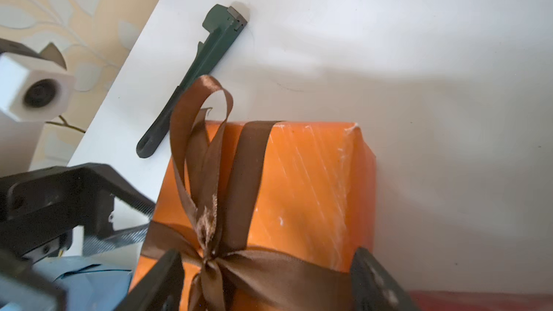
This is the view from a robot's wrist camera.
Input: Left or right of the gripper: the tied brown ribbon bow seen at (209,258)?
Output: left
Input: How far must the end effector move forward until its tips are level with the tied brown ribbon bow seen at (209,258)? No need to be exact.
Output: 0.03 m
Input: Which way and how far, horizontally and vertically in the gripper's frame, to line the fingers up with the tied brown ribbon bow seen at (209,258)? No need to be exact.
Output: left 0.03 m, down 0.03 m
